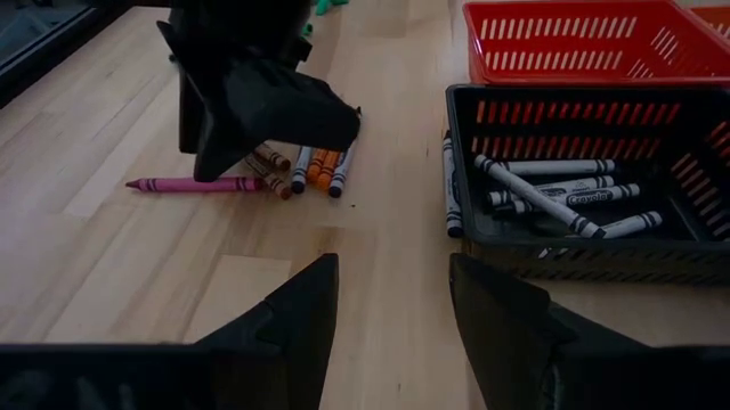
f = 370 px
hey, could you tell me where the brown crayon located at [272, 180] is compared to the gripper's fingertips? i'd like x, y, z in centimeters, with the camera's axes being x right, y down, z forward.
Answer: (-7.3, -3.7, 13.2)
